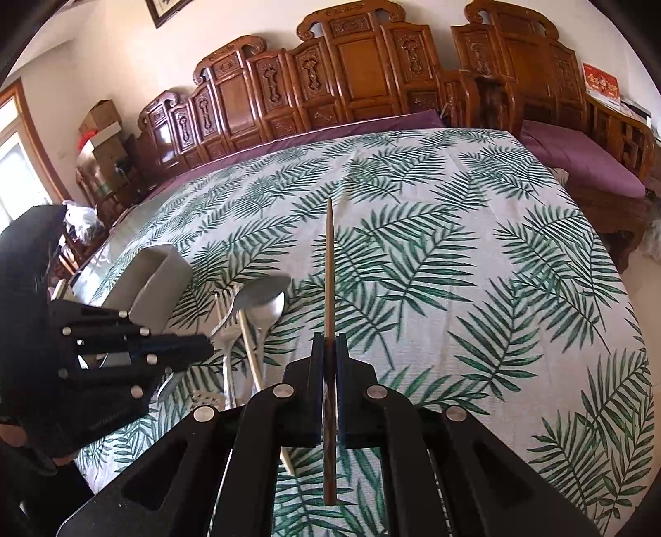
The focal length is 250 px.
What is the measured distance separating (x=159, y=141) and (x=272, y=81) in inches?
40.50

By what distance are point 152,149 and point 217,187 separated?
1.571 meters

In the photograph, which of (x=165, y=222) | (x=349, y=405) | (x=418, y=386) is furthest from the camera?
(x=165, y=222)

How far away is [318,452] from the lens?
147 mm

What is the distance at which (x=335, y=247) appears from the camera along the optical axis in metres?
0.282

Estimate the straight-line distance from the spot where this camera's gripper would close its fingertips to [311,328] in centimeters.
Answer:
9.2

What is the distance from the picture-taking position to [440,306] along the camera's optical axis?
0.198 meters

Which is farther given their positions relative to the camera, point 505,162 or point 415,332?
point 505,162

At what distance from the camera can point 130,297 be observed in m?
0.320

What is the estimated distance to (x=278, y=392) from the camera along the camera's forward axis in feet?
0.258

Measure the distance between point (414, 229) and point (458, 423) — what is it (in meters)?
0.236

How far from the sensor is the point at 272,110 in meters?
1.093

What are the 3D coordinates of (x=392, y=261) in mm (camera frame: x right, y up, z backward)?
(63, 17, -246)

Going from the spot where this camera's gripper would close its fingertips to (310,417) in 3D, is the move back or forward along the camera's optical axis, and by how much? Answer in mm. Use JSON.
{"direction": "back", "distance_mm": 56}

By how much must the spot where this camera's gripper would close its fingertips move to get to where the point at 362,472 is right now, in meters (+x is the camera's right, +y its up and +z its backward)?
(0.021, -0.090, -0.001)

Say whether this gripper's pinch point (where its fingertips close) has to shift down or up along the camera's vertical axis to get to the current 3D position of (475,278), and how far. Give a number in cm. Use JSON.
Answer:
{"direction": "up", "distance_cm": 3.7}

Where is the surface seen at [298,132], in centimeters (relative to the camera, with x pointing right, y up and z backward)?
(-15.5, 74.6, -114.3)

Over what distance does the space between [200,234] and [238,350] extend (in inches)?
10.96

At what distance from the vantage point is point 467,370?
0.156m

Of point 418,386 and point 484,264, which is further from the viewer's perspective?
point 484,264

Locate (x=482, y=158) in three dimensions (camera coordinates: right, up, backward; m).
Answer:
(0.260, 0.204, -0.340)

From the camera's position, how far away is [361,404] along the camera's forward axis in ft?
0.253

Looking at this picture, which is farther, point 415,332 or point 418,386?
point 415,332

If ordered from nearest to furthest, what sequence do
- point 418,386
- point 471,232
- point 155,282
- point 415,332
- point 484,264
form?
1. point 418,386
2. point 415,332
3. point 484,264
4. point 471,232
5. point 155,282

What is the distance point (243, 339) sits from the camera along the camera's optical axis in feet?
0.760

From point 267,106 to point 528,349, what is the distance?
4.654 ft

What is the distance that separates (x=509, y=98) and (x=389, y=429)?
0.756 metres
